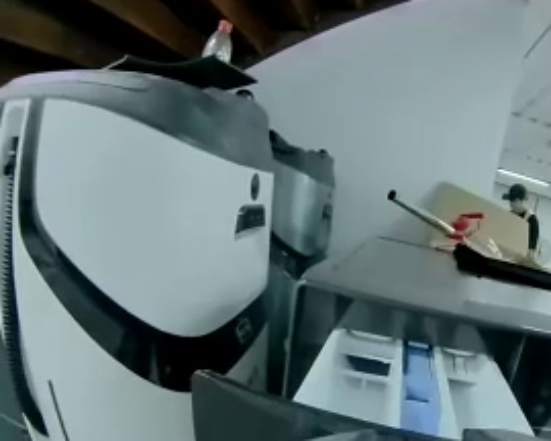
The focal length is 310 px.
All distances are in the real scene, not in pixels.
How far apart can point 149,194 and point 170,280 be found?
12.4 centimetres

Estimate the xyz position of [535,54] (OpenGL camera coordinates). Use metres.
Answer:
(1.884, 1.510, -1.812)

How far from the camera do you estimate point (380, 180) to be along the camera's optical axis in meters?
1.579

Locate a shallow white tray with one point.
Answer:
(411, 374)

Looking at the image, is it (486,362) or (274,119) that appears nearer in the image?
(486,362)

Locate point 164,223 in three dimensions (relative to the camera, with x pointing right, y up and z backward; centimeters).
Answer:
(-16.0, -0.2, -48.3)

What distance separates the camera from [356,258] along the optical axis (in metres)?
0.404

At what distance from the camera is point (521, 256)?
115.4cm

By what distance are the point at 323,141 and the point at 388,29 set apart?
2.272 ft

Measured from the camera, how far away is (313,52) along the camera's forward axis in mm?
1637

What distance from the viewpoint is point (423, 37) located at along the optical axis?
1.441 m

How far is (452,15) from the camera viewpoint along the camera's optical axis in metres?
1.377

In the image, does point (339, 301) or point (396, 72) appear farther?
point (396, 72)

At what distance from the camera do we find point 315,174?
121.1 cm

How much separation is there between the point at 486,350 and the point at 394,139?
4.943ft

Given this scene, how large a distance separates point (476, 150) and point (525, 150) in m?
3.113

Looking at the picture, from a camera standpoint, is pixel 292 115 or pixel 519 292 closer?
pixel 519 292

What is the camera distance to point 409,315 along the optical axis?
227 millimetres
